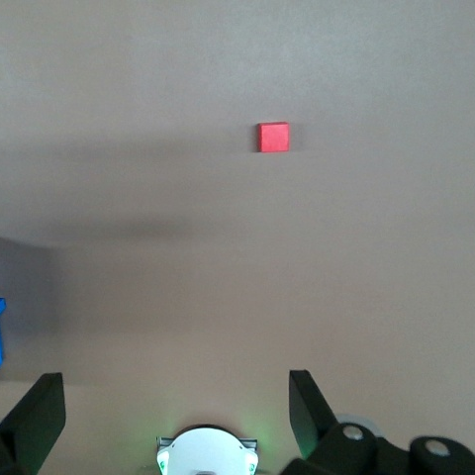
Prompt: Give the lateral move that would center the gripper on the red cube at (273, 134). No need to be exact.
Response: Right by 10 cm.

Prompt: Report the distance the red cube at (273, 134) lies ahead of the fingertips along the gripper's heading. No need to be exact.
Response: 34 cm.

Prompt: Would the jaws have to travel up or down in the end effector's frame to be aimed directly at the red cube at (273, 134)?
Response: Up.

